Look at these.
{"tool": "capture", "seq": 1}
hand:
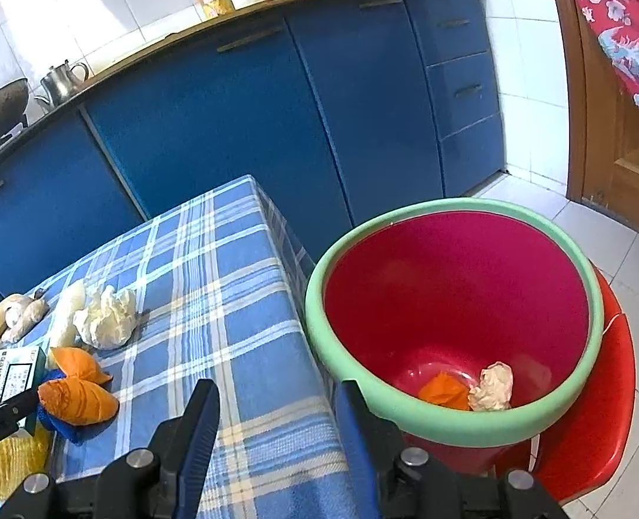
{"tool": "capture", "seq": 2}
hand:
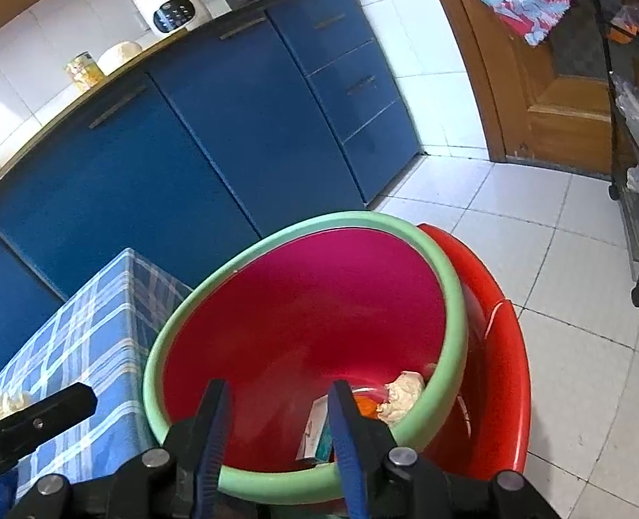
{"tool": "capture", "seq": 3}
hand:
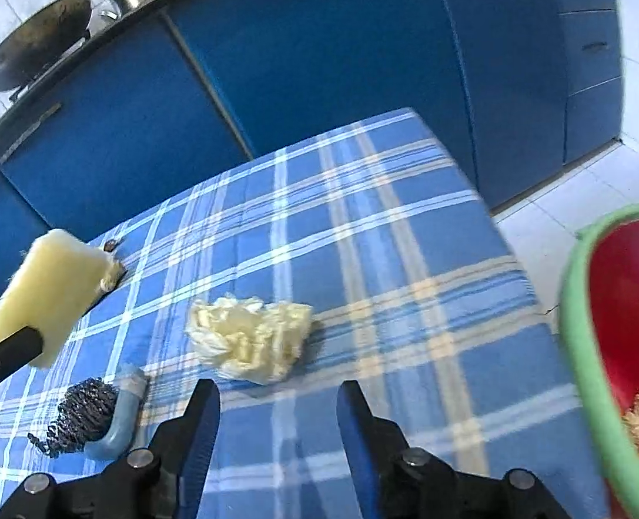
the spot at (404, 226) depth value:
235 mm
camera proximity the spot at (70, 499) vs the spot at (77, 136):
The spot at (70, 499)
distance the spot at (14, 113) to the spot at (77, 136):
126 mm
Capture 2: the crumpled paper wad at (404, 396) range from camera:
366 mm
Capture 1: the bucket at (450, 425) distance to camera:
179 mm
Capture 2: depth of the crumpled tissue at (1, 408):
226 mm
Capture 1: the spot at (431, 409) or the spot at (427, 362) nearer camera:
The spot at (431, 409)
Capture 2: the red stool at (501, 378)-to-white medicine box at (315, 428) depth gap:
203 mm
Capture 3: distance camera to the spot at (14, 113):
387 mm
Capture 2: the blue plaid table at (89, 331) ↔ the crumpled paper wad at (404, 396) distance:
356 mm
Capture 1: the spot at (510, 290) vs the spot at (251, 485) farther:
The spot at (510, 290)
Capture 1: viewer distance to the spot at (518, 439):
180 mm
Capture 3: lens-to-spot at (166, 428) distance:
85 mm
